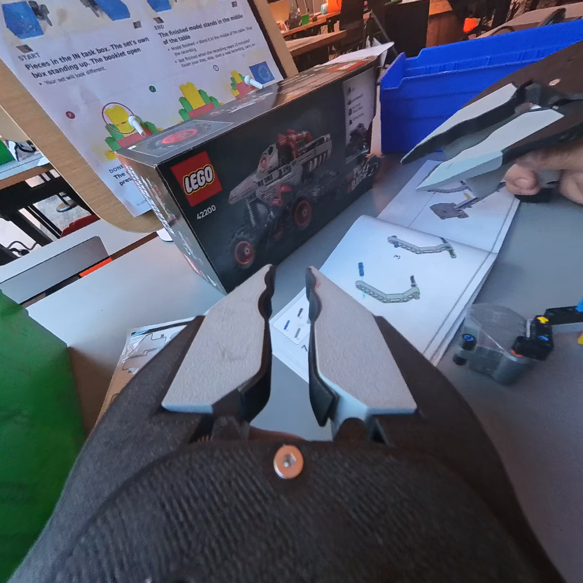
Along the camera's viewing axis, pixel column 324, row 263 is ten inches out.
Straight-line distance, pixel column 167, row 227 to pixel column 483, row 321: eleven inches.
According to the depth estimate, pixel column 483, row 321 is seven inches from the camera.
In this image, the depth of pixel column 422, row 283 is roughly eight inches.
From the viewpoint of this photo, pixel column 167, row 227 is ten inches away.
